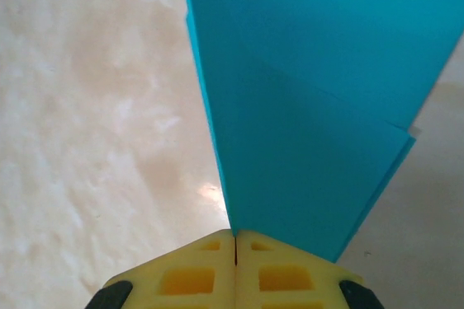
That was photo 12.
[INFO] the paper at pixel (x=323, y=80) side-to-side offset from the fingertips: Right: 3.0 cm
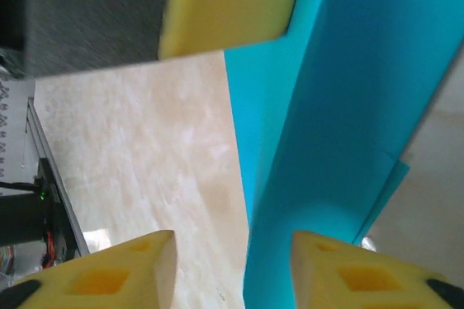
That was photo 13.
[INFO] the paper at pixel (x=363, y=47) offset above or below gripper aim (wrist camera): Up: 5.2 cm
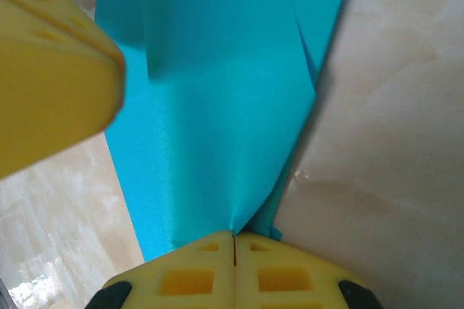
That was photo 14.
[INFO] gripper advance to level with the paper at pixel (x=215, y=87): 1.1 cm
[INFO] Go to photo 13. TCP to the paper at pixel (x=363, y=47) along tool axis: 2.5 cm
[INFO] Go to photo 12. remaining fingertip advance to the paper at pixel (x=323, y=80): 3.4 cm
